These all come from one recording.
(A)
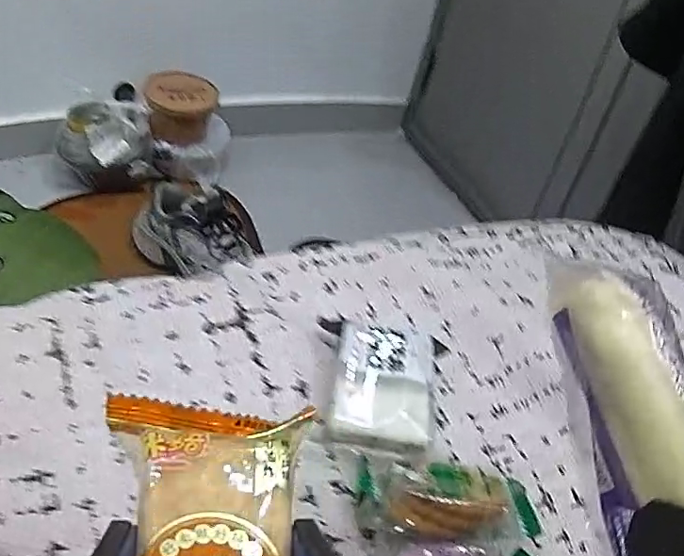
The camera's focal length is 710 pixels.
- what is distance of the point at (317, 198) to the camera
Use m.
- 1.36 m
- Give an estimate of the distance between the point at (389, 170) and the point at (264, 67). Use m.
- 0.34 m
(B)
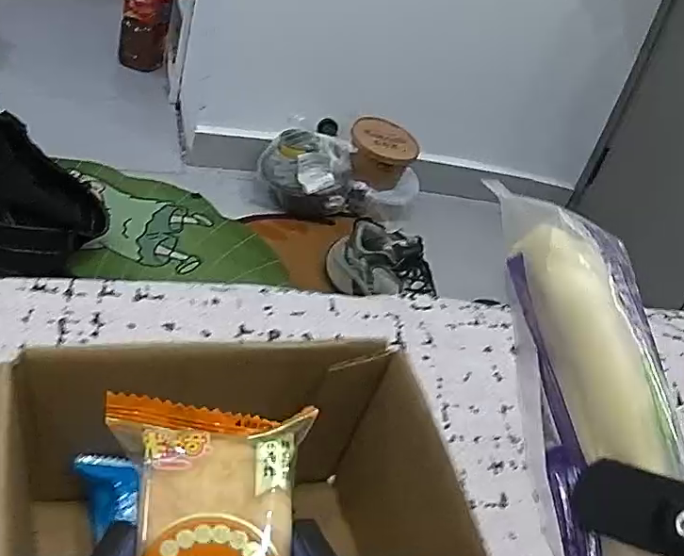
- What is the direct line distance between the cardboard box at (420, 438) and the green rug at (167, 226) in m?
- 1.01 m
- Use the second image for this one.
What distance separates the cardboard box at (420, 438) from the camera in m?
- 0.26 m
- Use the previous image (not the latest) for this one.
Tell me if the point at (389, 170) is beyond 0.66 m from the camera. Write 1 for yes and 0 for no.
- 1
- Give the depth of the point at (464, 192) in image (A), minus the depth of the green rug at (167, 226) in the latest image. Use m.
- 0.28 m
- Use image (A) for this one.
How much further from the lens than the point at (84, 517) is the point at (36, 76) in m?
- 0.92 m
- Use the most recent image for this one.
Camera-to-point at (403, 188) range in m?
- 1.38 m
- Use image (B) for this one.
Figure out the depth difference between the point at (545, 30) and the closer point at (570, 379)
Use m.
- 1.20 m
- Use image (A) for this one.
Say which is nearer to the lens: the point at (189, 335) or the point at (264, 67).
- the point at (189, 335)
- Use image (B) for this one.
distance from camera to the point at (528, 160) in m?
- 1.60 m
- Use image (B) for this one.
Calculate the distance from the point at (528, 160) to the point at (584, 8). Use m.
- 0.39 m
